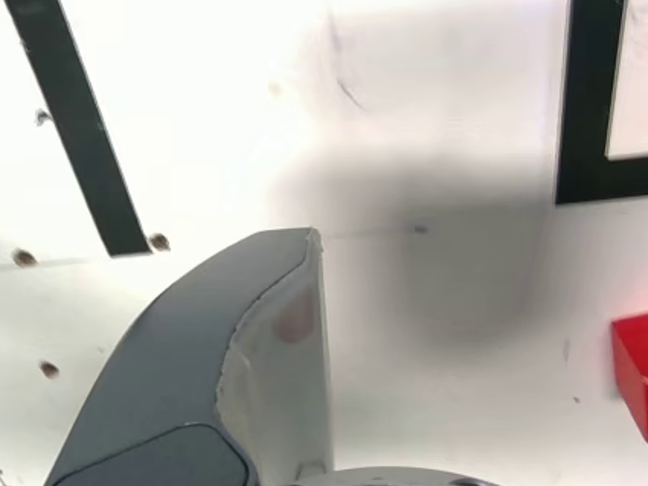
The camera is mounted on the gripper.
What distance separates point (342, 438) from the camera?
Estimated at 0.311 m.

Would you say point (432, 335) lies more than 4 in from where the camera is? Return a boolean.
True

